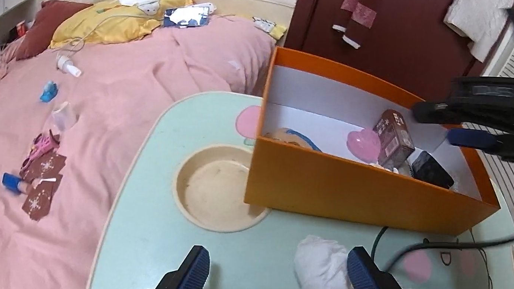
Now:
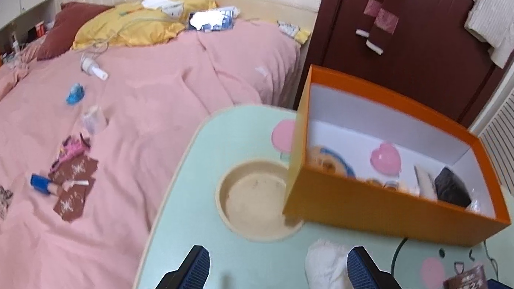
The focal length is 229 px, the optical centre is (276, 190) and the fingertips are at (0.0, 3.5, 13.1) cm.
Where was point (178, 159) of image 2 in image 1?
[137, 150]
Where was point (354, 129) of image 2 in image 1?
[326, 115]
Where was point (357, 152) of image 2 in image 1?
[328, 137]
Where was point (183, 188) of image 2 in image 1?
[139, 177]
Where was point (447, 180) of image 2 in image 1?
[426, 161]
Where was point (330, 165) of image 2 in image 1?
[294, 144]
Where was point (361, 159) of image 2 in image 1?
[333, 144]
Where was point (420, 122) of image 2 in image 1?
[393, 105]
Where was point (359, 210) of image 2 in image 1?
[328, 193]
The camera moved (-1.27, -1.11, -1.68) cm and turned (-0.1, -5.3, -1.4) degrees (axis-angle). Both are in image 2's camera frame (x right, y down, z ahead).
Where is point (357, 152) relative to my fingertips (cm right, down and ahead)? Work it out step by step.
Match in image 1: (328, 137)
Lens distortion: small
With the camera's turn undone = (328, 137) rotated by (0.1, 5.3, 1.4) degrees = (352, 137)
Disparity in y = 137 - 152 = -15 px
Pixels from centre = 137 - 190 = -53 px
Depth = (focal length × move down - pixels from centre × move ahead) / disparity = (229 × (-1.11) - (-53) × (-1.68)) / (-15) = (-254.19 - 89.04) / (-15) = -343.23 / (-15) = 22.9 cm
Right of the camera ≈ 8.6 cm
Down from the camera ≈ -4.0 cm
Offset = (right, down, depth) - fingertips = (8.6, -4.0, 22.9) - (0.0, 3.5, 13.1) = (8.6, -7.5, 9.8) cm
Between the fingers? no
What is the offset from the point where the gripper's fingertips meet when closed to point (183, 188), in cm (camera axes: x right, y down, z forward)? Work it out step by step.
Match in image 1: (139, 177)
Lens distortion: too large to triangulate
Depth by eye ≈ 17.8 cm
Right of the camera ≈ -7.6 cm
Down from the camera ≈ -0.2 cm
Offset = (right, down, depth) - fingertips = (-7.6, -0.2, 17.8) - (0.0, 3.5, 13.1) = (-7.6, -3.7, 4.7) cm
Between the fingers? no
